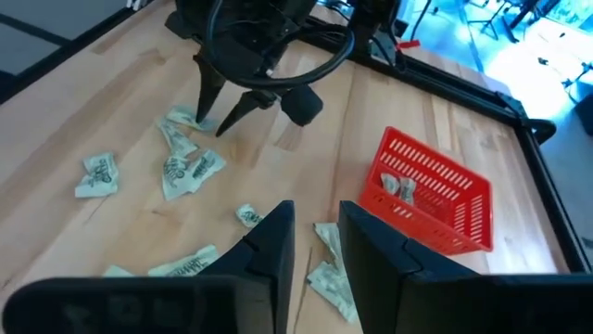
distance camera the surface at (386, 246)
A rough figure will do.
7 cm
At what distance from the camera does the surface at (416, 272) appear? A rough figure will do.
6 cm
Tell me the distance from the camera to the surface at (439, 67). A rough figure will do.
65 cm
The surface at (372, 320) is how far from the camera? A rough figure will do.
8 cm
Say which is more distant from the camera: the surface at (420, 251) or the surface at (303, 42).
the surface at (303, 42)
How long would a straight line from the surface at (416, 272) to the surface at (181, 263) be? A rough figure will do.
26 cm
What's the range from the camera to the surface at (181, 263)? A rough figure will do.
27 cm
